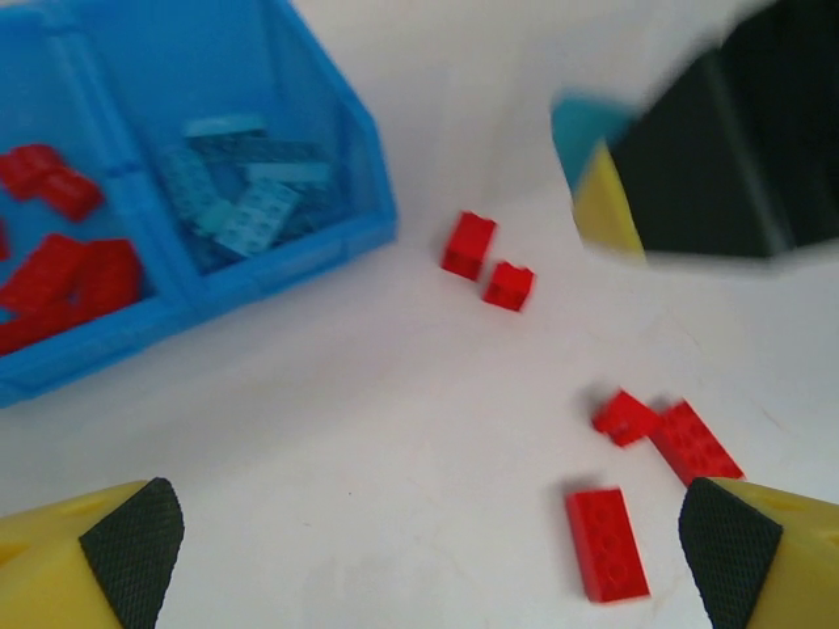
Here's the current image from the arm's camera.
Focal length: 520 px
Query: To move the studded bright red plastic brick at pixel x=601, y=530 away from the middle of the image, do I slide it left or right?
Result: right
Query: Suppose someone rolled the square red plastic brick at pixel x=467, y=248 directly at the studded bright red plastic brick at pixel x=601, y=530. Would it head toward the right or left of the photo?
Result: right
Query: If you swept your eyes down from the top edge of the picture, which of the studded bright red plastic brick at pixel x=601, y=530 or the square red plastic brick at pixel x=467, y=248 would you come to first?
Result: the square red plastic brick
